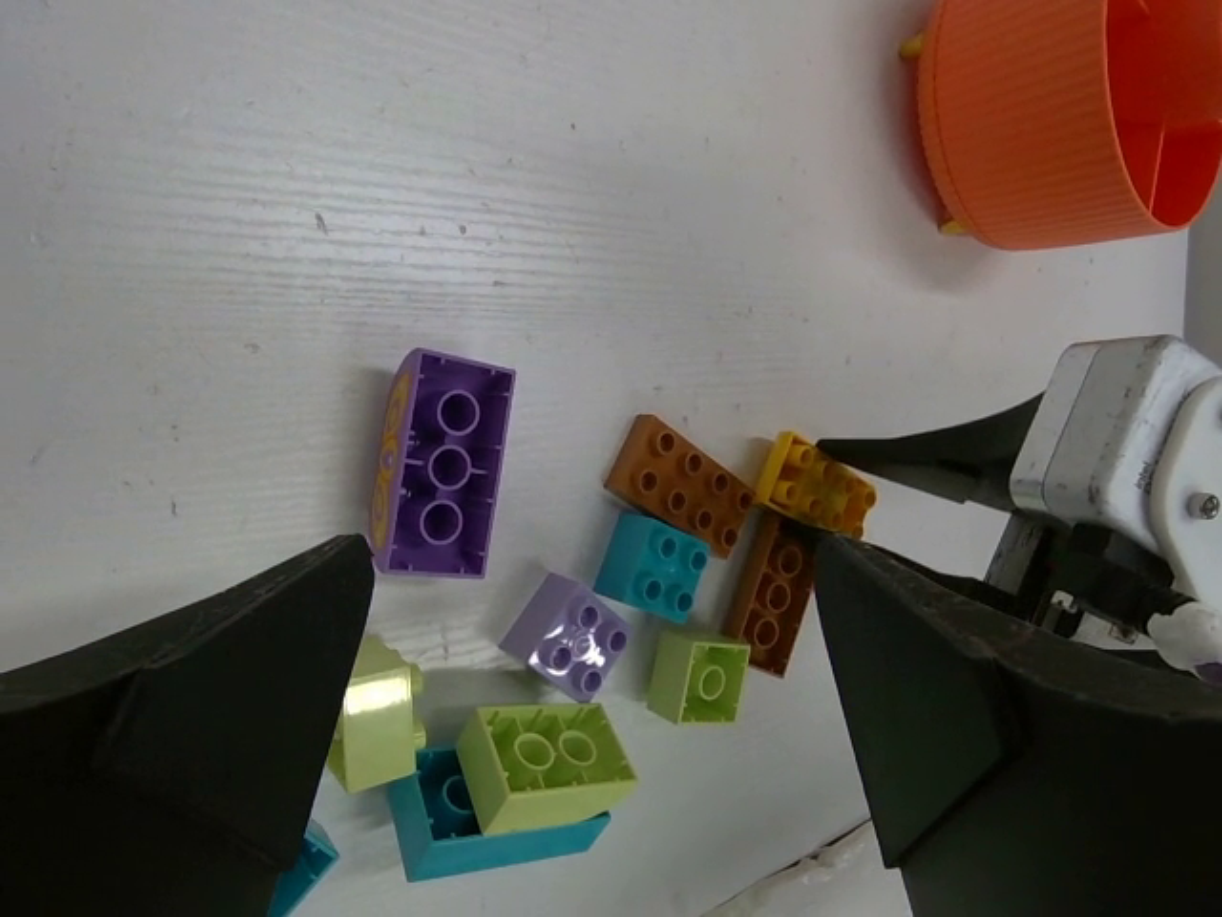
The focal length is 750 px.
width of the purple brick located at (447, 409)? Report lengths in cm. 3.5 centimeters
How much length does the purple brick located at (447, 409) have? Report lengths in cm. 6.3 centimeters
